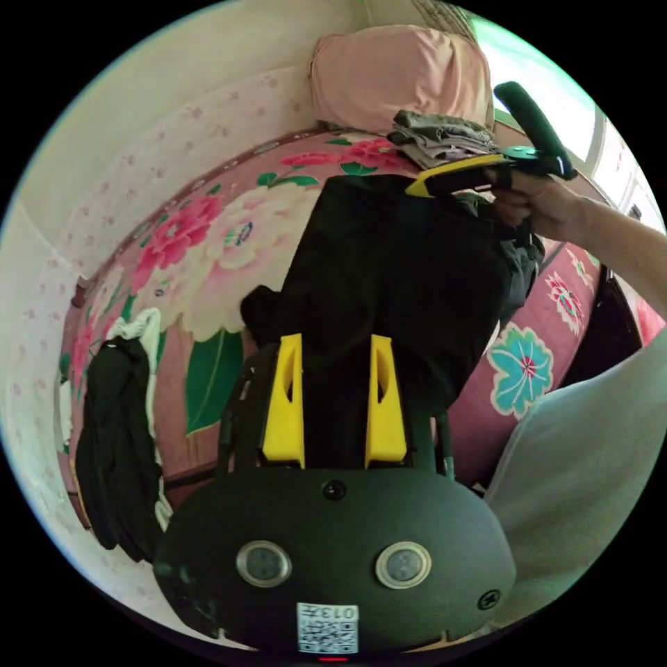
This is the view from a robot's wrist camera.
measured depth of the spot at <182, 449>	25.8 cm
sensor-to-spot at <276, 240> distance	42.5 cm
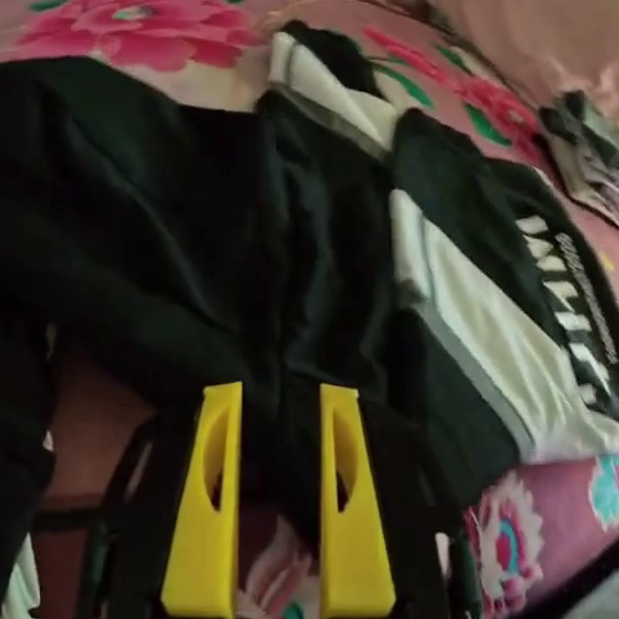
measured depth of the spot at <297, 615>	20.4 cm
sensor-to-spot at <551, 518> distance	32.7 cm
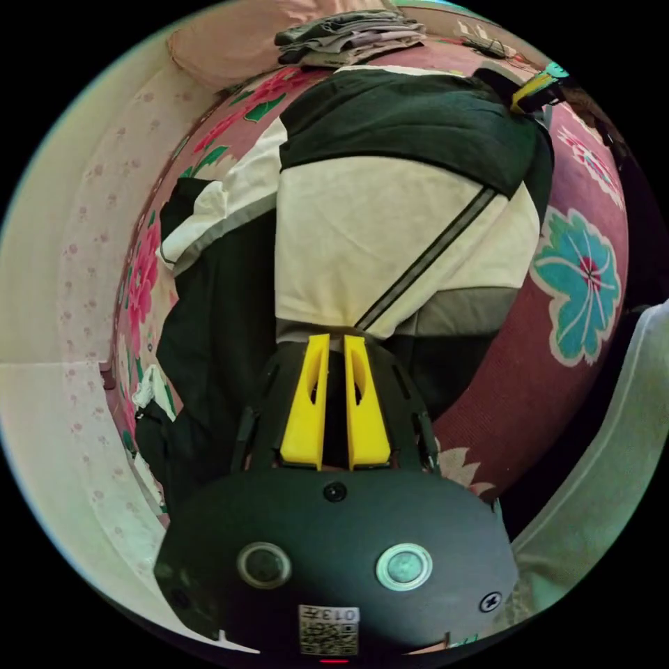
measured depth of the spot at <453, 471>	14.6 cm
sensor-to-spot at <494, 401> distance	13.6 cm
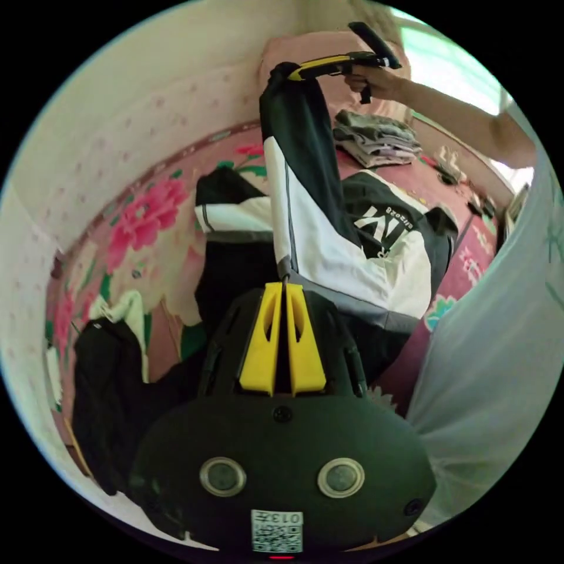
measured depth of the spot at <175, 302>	36.1 cm
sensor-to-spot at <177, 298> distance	36.5 cm
